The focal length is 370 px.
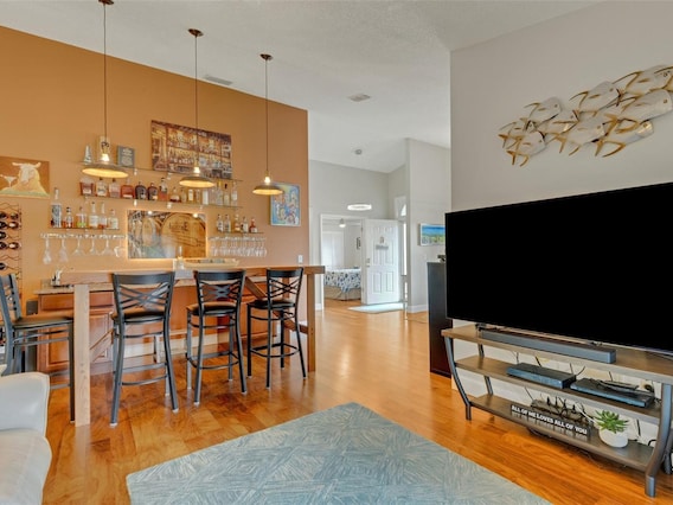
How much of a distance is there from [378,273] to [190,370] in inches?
229

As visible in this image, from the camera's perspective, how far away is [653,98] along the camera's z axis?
233cm

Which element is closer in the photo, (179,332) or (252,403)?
(252,403)

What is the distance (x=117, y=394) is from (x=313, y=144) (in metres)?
6.19

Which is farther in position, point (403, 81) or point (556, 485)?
point (403, 81)

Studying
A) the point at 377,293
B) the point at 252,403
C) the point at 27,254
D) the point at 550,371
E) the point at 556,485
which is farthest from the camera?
the point at 377,293

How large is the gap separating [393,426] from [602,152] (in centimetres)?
242

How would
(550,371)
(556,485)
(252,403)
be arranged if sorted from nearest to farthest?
1. (556,485)
2. (550,371)
3. (252,403)

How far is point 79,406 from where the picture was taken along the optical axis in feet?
9.19

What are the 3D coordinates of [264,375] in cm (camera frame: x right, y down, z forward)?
(-74, 127, 388)

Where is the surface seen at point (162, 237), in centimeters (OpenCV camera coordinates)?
(-224, -19, 485)

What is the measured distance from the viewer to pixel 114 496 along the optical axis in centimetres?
198

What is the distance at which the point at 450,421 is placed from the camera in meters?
2.82

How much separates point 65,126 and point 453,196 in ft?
14.1

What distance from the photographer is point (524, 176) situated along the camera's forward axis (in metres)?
3.00

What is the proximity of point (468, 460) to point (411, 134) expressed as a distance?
619 cm

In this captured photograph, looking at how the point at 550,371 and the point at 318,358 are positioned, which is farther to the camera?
the point at 318,358

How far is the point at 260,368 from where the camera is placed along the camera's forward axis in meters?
4.12

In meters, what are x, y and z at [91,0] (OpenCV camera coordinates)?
(-2.21, -2.28, 3.40)

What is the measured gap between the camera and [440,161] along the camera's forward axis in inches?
317

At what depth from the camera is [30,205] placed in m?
4.06

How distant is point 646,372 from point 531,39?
2.54m

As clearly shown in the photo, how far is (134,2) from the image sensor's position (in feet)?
11.0
